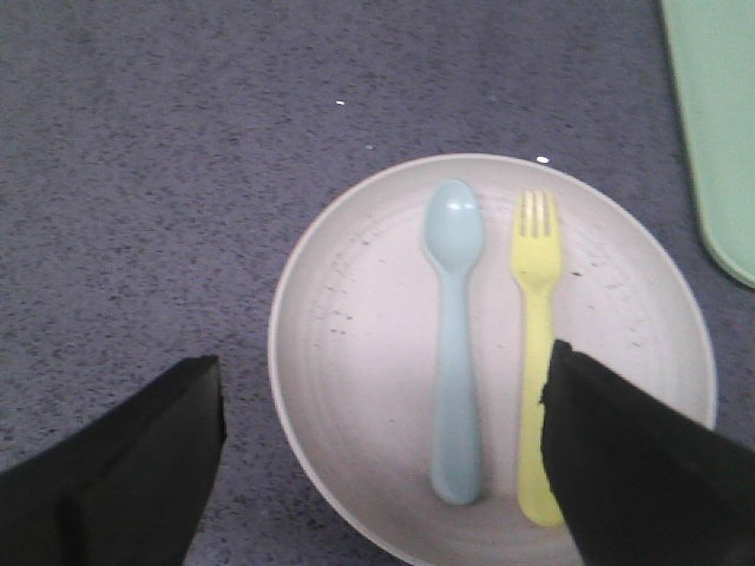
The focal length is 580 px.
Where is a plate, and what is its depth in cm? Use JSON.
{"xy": [354, 354], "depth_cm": 29.0}
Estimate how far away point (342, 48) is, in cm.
38.1
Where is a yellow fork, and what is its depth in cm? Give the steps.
Position in the image: (537, 342)
Edges: (536, 191), (537, 525)
Span in the image = √((537 − 536)² + (525 − 191)²) = 334 px
True span ≈ 16.2 cm
Distance = focal length × true span ÷ span in the image = 580 × 16.2 ÷ 334 = 28.1 cm
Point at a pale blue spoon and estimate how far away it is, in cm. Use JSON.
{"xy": [454, 342], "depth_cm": 28.6}
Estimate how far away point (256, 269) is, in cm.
31.3
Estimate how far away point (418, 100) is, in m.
0.361
